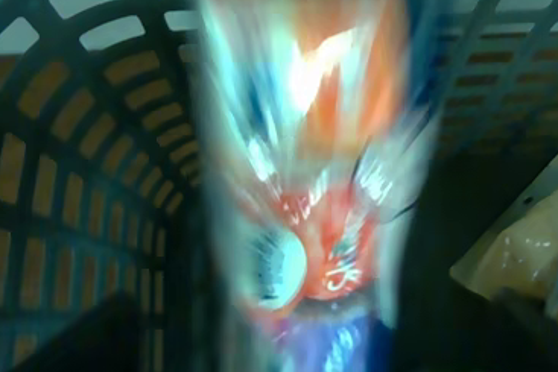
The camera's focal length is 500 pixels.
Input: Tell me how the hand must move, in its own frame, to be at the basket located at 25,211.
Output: left 11.8 centimeters, then down 3.5 centimeters, then forward 8.7 centimeters
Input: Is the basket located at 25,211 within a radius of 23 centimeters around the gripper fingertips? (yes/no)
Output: yes
